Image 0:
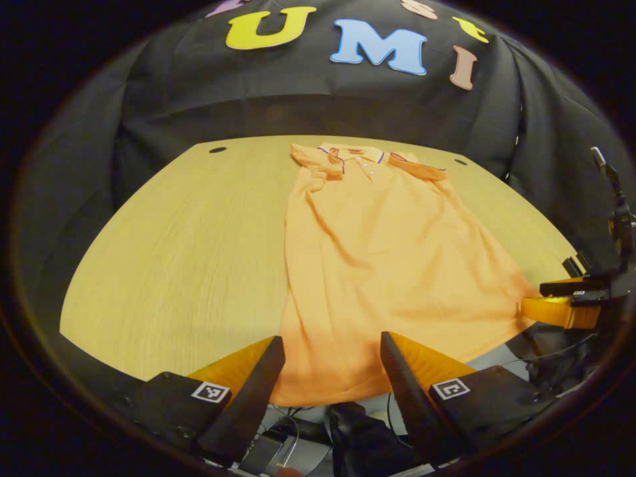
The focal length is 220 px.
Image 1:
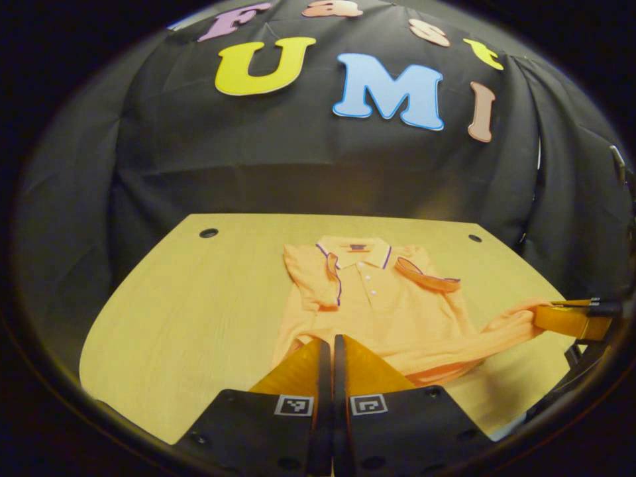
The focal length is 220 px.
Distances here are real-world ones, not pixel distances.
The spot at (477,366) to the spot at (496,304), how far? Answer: 216 mm
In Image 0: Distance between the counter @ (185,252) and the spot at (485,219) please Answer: 524 mm
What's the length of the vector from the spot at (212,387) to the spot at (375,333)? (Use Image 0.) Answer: 146 mm
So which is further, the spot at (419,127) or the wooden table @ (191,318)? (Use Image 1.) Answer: the spot at (419,127)
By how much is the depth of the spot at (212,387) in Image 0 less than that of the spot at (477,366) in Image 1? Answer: 120 mm
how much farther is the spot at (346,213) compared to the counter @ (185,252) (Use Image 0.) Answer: 72 mm
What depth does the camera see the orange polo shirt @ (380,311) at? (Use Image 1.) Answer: 330 mm
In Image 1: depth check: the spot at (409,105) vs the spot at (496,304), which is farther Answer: the spot at (409,105)
